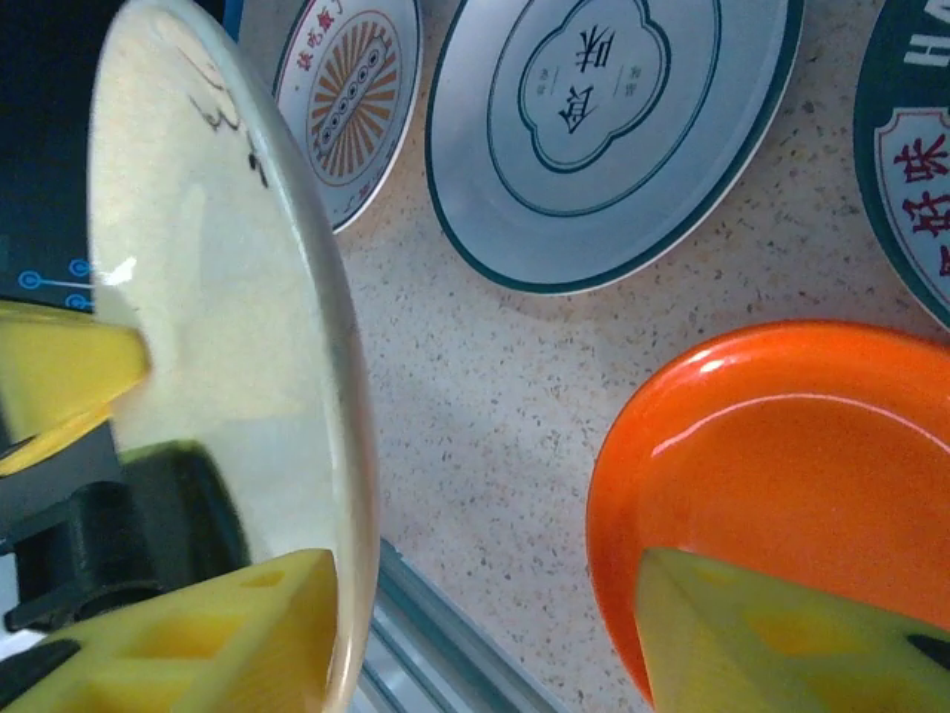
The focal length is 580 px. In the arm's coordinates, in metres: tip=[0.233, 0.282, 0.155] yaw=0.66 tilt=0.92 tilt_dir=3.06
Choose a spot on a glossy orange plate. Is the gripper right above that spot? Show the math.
Glossy orange plate: pixel (783, 452)
Going straight down, the gripper lands at: (780, 496)
Offset right in the image ≈ 0.002 m
Offset up in the image ≈ 0.015 m
Image right, in the arm's axes = (cos(yaw), sin(yaw)) = (cos(0.66), sin(0.66)) = (0.790, 0.613)
Image up, in the arm's axes = (-sin(yaw), cos(yaw)) = (-0.613, 0.790)
Move = offset right × image right + offset up × image up = 0.002 × (0.790, 0.613) + 0.015 × (-0.613, 0.790) = (-0.008, 0.013) m
New position = tip + move = (0.233, 0.282) + (-0.008, 0.013) = (0.225, 0.295) m
Distance to move = √((-0.008)² + 0.013²) = 0.015 m
Lined up (within 0.02 m)? 0.015 < 0.02, so yes
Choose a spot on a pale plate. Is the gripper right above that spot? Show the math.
Pale plate: pixel (595, 125)
Going straight down, the gripper lands at: (780, 496)
Offset right in the image ≈ -0.062 m
Offset up in the image ≈ 0.150 m
Image right, in the arm's axes = (cos(yaw), sin(yaw)) = (cos(0.66), sin(0.66)) = (0.790, 0.613)
Image up, in the arm's axes = (-sin(yaw), cos(yaw)) = (-0.613, 0.790)
Move = offset right × image right + offset up × image up = -0.062 × (0.790, 0.613) + 0.150 × (-0.613, 0.790) = (-0.141, 0.080) m
New position = tip + move = (0.233, 0.282) + (-0.141, 0.080) = (0.092, 0.362) m
Distance to move = √((-0.141)² + 0.080²) = 0.162 m
Lined up (within 0.02 m)? 0.162 ≥ 0.02, so no
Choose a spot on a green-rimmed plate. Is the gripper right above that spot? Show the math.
Green-rimmed plate: pixel (901, 118)
Going straight down, the gripper lands at: (780, 496)
Offset right in the image ≈ 0.044 m
Offset up in the image ≈ 0.109 m
Image right, in the arm's axes = (cos(yaw), sin(yaw)) = (cos(0.66), sin(0.66)) = (0.790, 0.613)
Image up, in the arm's axes = (-sin(yaw), cos(yaw)) = (-0.613, 0.790)
Move = offset right × image right + offset up × image up = 0.044 × (0.790, 0.613) + 0.109 × (-0.613, 0.790) = (-0.032, 0.113) m
New position = tip + move = (0.233, 0.282) + (-0.032, 0.113) = (0.201, 0.395) m
Distance to move = √((-0.032)² + 0.113²) = 0.117 m
Lined up (within 0.02 m)? 0.117 ≥ 0.02, so no
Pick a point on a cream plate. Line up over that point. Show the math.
Cream plate: pixel (215, 259)
Going straight down, the gripper lands at: (780, 496)
Offset right in the image ≈ -0.074 m
Offset up in the image ≈ 0.065 m
Image right, in the arm's axes = (cos(yaw), sin(yaw)) = (cos(0.66), sin(0.66)) = (0.790, 0.613)
Image up, in the arm's axes = (-sin(yaw), cos(yaw)) = (-0.613, 0.790)
Move = offset right × image right + offset up × image up = -0.074 × (0.790, 0.613) + 0.065 × (-0.613, 0.790) = (-0.098, 0.006) m
New position = tip + move = (0.233, 0.282) + (-0.098, 0.006) = (0.135, 0.288) m
Distance to move = √((-0.098)² + 0.006²) = 0.098 m
Already lined up (within 0.02 m)? 0.098 ≥ 0.02, so no
